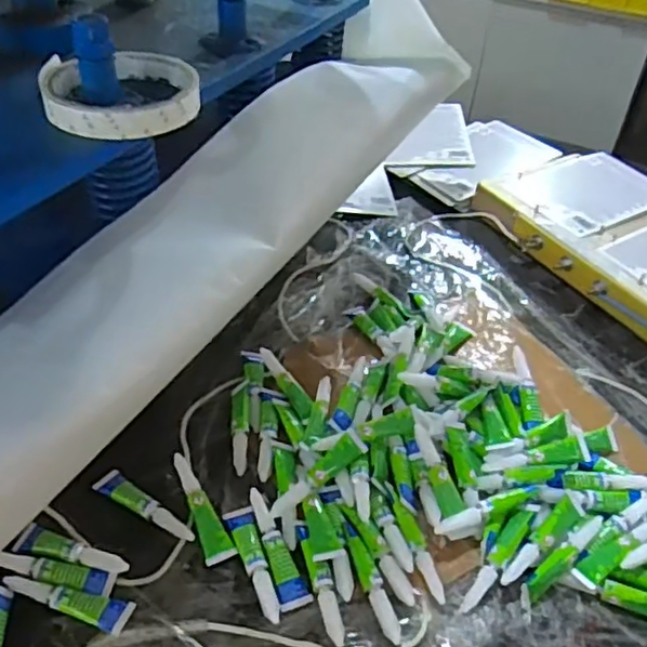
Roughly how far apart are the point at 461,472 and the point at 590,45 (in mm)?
2178

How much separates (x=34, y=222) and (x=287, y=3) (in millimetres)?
286

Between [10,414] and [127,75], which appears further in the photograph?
[127,75]

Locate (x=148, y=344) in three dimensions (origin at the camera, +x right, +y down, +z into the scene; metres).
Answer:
(-0.093, 0.011, 0.360)

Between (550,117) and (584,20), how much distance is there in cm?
33.5

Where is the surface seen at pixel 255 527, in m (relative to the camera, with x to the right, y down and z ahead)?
(-0.045, 0.135, 0.445)

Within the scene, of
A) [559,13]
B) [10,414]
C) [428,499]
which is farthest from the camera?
[559,13]

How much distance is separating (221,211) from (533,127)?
227.3 centimetres

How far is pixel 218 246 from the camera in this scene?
1.361 feet

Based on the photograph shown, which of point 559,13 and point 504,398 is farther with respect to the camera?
point 559,13

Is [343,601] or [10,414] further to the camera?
[343,601]

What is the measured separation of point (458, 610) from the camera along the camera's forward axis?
1.376 ft

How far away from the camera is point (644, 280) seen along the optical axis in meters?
0.63

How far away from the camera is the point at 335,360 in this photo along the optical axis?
1.845 ft

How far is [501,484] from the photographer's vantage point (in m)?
0.47

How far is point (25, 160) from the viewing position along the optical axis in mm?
358

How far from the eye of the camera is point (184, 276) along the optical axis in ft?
1.29

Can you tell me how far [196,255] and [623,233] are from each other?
0.47m

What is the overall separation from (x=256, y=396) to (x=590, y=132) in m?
2.22

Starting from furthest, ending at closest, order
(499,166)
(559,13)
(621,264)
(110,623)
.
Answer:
1. (559,13)
2. (499,166)
3. (621,264)
4. (110,623)

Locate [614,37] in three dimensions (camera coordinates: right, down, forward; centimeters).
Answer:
(93.9, -92.5, 217.9)

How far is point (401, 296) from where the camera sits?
64.7 cm

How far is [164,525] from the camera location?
17.46 inches
